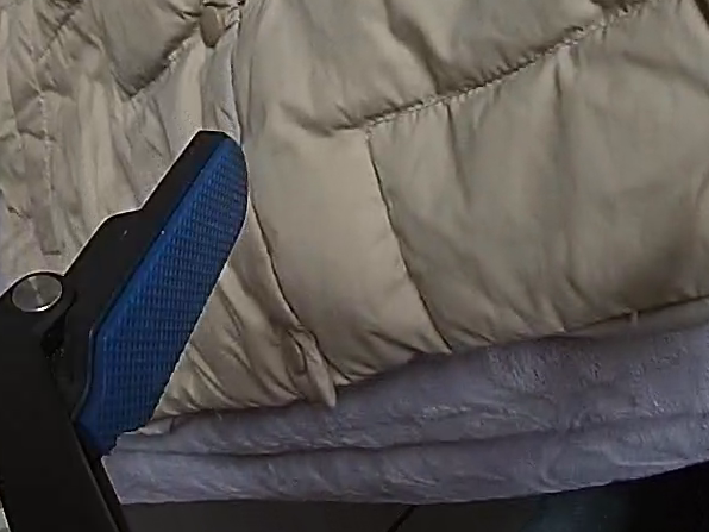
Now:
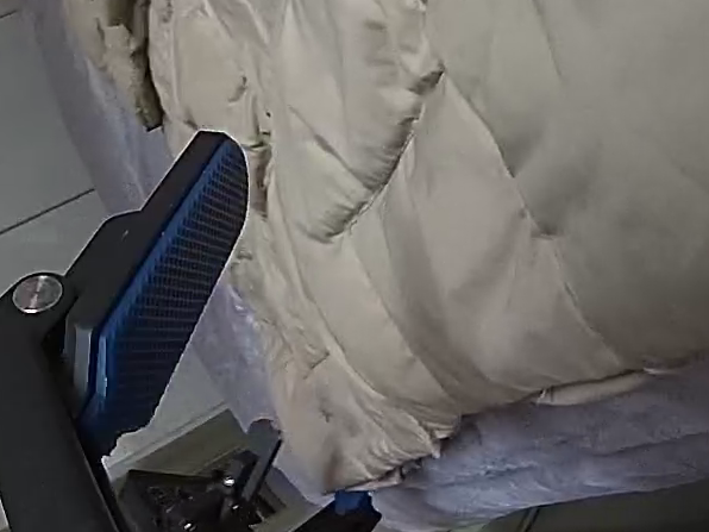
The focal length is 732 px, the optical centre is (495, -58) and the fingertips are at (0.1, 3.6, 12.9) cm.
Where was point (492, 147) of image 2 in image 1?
out of view
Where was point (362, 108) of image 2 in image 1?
[526, 4]
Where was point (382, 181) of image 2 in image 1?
[481, 81]
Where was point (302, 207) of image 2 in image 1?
[306, 89]
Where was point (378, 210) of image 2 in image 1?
[452, 110]
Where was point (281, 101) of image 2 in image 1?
out of view
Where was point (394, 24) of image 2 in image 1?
out of view
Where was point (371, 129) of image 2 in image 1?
[524, 26]
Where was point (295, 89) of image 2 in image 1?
out of view
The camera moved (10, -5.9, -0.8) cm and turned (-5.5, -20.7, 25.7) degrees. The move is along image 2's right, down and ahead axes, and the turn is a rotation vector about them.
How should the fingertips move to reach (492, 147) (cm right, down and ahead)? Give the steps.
In image 1: out of view, so can't triangulate
Estimated depth: about 12.6 cm
Right of the camera = (x - centre x) * depth / focal length = (492 - 495) * 12.6 / 732 = -0.1 cm
Down from the camera = (y - centre y) * depth / focal length = (147 - (-58)) * 12.6 / 732 = 3.5 cm
From the fingertips = (right, down, depth) - fingertips = (-0.1, 3.5, 12.6) - (0.1, 3.6, 12.9) = (-0.2, -0.1, -0.3) cm
Between the fingers? yes
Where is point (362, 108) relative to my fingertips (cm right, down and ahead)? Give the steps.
In image 1: (526, 4)
Lens distortion: small
Corrected for the turn = (526, 4) rotated by (5.5, 20.7, -25.7) degrees = (808, -146)
Shift in x = 808 - 362 = 446 px
Pixels from centre = 808 - 495 = 313 px
Depth = (focal length * move right - pixels from centre * move ahead) / shift = (732 * 10 - 313 * (-0.8)) / 446 = (7320 - (-250.4)) / 446 = 7570.4 / 446 = 17.0 cm
Right of the camera: about -3.2 cm
Down from the camera: about 4.0 cm
From the fingertips = (right, down, depth) - fingertips = (-3.2, 4.0, 17.0) - (0.1, 3.6, 12.9) = (-3.3, 0.4, 4.1) cm
Between the fingers? no
